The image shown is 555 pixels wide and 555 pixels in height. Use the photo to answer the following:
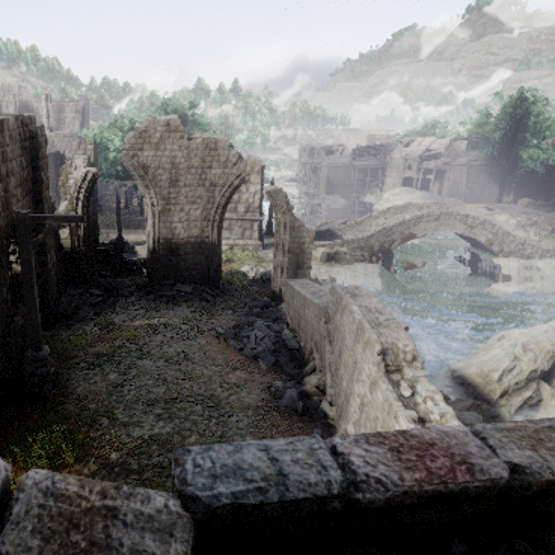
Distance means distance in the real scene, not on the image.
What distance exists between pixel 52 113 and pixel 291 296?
60.1m

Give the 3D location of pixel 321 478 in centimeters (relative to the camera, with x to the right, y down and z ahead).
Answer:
(13, 65, 159)

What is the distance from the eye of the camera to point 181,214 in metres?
21.1

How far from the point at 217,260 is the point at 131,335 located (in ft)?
24.2

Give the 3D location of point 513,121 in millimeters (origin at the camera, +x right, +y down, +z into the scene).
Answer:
(25854, -17458, 58727)

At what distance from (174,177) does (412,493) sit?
2017 cm

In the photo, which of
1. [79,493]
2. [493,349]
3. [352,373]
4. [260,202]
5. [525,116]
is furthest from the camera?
[525,116]

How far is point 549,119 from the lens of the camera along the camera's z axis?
58265 millimetres

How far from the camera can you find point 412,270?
3993 cm

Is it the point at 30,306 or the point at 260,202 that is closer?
the point at 30,306

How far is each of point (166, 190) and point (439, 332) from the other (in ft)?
52.1

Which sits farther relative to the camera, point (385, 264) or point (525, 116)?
point (525, 116)

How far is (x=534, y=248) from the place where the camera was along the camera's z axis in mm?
39566

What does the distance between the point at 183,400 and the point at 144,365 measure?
2.50 m

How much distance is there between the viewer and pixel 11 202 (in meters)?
13.0

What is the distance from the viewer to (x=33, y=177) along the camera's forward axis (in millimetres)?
15092

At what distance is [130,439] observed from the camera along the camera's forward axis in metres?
10.3

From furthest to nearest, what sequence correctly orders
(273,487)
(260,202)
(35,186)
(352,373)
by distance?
(260,202), (35,186), (352,373), (273,487)

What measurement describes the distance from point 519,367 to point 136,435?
12502 millimetres

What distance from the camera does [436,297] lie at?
3353 cm

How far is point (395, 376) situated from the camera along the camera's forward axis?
28.3 feet

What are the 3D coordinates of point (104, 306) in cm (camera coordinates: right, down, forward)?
(-713, 121, 1899)

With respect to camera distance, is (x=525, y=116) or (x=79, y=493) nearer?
(x=79, y=493)
